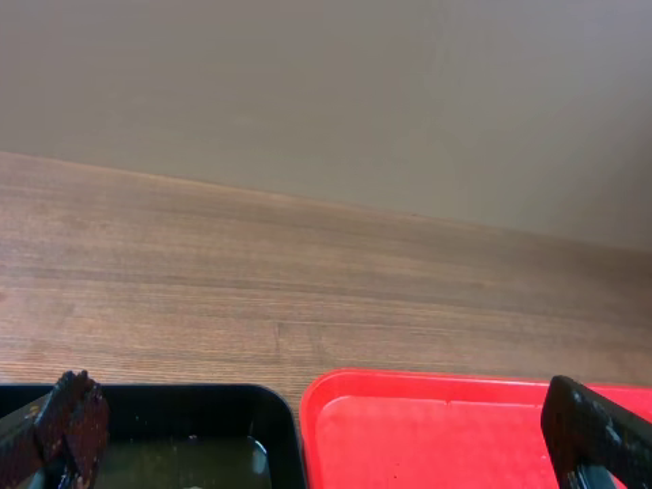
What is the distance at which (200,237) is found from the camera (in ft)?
1.555

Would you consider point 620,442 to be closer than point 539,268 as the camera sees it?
Yes

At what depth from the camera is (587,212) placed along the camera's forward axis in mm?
744

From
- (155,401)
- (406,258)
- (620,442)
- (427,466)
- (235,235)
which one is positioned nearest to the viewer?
(620,442)

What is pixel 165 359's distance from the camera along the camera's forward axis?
1.045ft

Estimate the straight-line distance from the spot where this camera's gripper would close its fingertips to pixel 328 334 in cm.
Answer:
29.7

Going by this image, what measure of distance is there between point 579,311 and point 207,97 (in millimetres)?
532

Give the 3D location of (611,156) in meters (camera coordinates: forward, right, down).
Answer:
(0.696, 0.454, -0.139)

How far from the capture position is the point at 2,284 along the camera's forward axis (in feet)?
1.116

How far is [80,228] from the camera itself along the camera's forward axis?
0.431 metres

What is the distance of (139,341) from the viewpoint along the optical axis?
32.7 centimetres

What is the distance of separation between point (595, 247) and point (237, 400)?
28.72 inches

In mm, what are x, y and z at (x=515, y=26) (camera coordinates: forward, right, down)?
(564, 244, -281)

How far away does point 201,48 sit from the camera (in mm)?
514

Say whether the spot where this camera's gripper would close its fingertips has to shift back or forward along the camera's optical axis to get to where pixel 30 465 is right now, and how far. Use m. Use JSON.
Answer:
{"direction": "back", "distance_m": 0.022}

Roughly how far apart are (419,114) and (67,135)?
452 mm

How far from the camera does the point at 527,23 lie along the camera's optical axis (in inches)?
22.25

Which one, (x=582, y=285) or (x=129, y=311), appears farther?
(x=582, y=285)

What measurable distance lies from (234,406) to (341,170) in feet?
1.381

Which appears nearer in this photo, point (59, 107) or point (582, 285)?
point (59, 107)

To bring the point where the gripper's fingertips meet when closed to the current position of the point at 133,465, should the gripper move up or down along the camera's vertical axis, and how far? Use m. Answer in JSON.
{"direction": "down", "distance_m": 0.090}

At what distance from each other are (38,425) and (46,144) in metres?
0.570

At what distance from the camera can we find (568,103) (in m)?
0.635

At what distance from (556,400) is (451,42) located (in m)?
0.565

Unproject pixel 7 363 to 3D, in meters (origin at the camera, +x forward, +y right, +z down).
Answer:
(0.283, -0.207, 0.077)

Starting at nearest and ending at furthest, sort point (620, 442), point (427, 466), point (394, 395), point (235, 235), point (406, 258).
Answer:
point (620, 442)
point (427, 466)
point (394, 395)
point (235, 235)
point (406, 258)

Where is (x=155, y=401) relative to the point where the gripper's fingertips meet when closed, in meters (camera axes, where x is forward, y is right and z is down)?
(0.154, -0.096, 0.055)
